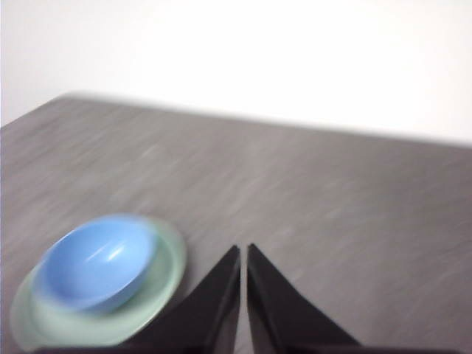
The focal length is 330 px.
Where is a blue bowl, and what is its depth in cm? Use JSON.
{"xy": [92, 269], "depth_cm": 44.7}
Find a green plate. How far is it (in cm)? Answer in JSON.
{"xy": [40, 324], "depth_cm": 40.5}
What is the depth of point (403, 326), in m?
0.39
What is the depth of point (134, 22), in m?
0.78
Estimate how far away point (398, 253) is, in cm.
47.2
